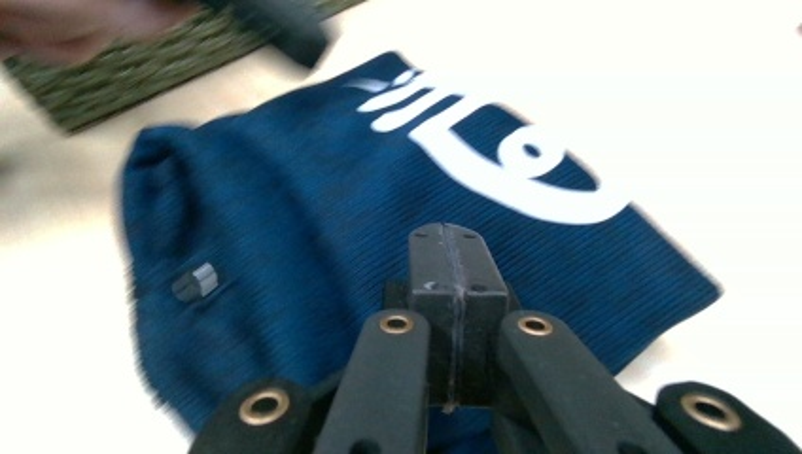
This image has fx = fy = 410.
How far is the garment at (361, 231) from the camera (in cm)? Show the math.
Actual size ≈ 20.9 cm
Opposite edges: (133, 264), (622, 195)
Size in pixels = √((622 - 133)² + (264 - 195)²) = 494 px
Distance = focal length · actual size / size in pixels = 410 · 20.9 / 494 = 17.3 cm
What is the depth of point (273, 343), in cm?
12.3
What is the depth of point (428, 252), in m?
0.094
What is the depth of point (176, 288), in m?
0.167
